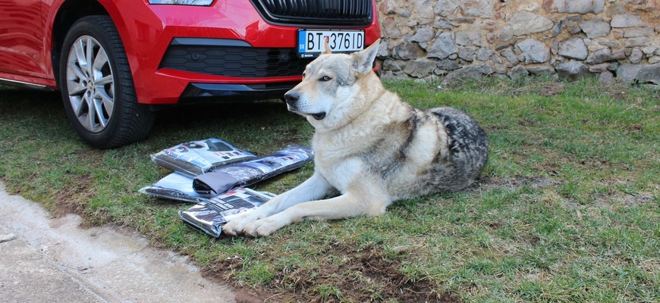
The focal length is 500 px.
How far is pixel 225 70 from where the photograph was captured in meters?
3.91

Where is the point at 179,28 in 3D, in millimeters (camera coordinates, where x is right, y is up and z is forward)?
(-1113, 911, 3688)

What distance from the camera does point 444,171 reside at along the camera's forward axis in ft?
11.0

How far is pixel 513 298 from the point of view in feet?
6.95

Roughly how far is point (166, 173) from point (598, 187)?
3.11m

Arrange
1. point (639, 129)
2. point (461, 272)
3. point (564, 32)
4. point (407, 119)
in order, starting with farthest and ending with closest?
1. point (564, 32)
2. point (639, 129)
3. point (407, 119)
4. point (461, 272)

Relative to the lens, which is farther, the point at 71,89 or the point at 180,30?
the point at 71,89

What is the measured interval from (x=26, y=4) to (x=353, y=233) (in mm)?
3886

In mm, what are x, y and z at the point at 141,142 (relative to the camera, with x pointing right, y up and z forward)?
(-1682, 78, 4449)

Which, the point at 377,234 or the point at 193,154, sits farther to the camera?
the point at 193,154

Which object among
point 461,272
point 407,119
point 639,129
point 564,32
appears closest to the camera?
point 461,272

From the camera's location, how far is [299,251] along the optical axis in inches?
102

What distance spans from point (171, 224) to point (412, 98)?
12.8ft

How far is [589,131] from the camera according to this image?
4.83 metres

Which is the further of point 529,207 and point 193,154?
point 193,154

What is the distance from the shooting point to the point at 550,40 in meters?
6.55

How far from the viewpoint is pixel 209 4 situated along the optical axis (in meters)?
3.77

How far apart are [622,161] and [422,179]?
182cm

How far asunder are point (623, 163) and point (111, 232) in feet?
12.3

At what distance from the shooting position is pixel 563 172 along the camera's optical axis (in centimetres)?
373

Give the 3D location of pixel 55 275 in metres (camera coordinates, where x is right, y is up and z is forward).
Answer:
(-1.43, -0.65, 2.60)

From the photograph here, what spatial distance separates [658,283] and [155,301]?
2257 millimetres

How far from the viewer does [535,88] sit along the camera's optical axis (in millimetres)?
6383
